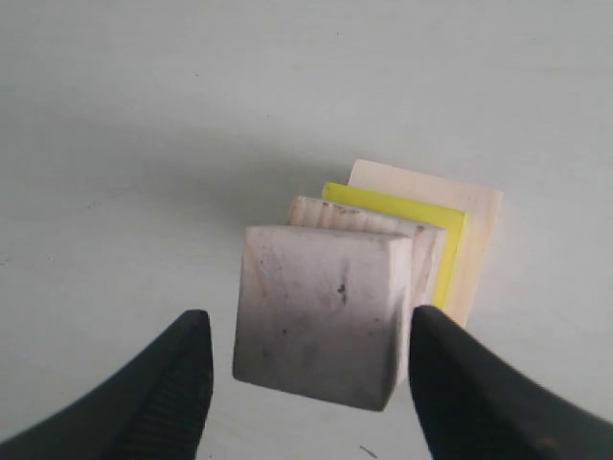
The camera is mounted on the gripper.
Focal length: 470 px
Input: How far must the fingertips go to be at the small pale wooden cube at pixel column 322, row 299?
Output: ~13 mm
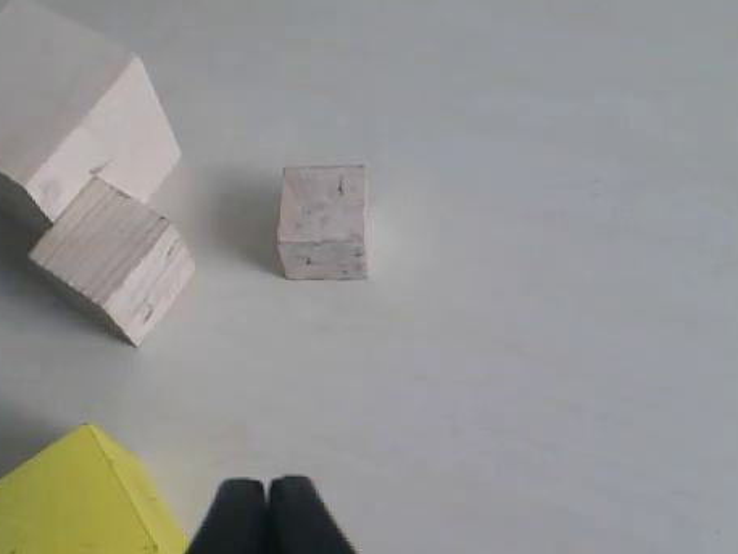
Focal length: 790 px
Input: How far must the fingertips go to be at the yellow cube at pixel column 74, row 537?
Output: ~196 mm
